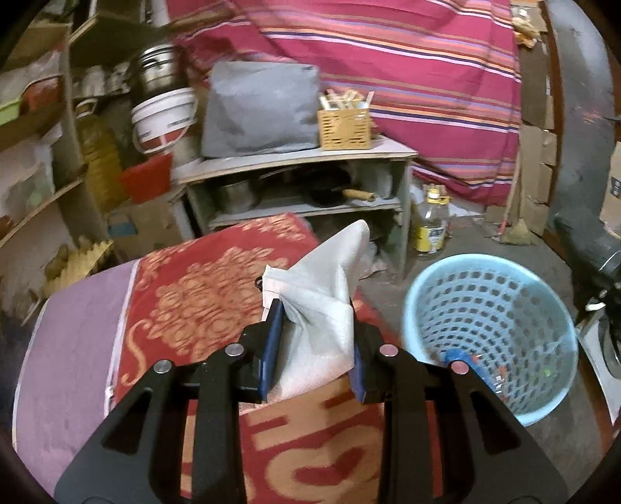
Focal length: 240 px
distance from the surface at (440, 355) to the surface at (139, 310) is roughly 0.525 m
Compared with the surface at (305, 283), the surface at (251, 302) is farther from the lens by 0.190 m.
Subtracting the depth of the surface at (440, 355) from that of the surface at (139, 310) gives -0.075 m.
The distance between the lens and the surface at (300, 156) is 0.675 m.
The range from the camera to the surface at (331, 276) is 0.103 m.
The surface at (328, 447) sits 0.143 m from the camera.
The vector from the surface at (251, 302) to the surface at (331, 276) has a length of 0.218 m.
